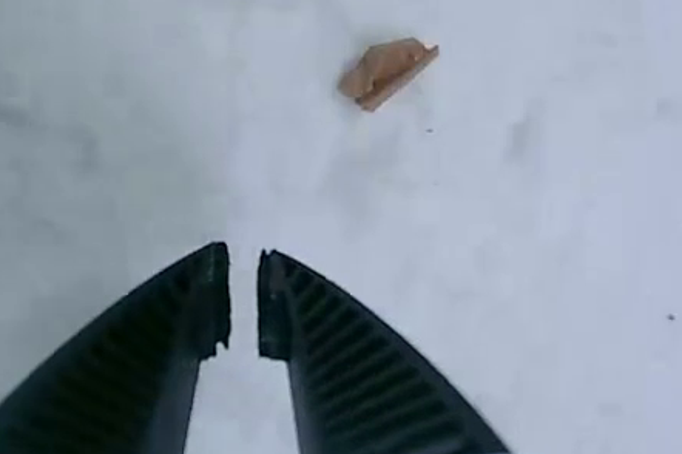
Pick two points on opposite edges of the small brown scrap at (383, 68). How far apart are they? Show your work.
Real size ≈ 2.2 cm
Edge pixels: (349, 98), (417, 40)
Apparent size = √((417 − 349)² + (98 − 40)²) = 89 px
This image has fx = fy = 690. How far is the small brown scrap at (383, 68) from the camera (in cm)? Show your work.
Depth = focal length × real size ÷ apparent size = 690 × 2.2 ÷ 89 = 17.1 cm
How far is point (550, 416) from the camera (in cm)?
17.7
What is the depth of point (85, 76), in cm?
16.6
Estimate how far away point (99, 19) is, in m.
0.17
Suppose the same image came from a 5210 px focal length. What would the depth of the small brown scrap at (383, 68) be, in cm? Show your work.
Depth = focal length × real size ÷ apparent size = 5210 × 2.2 ÷ 89 = 128.8 cm
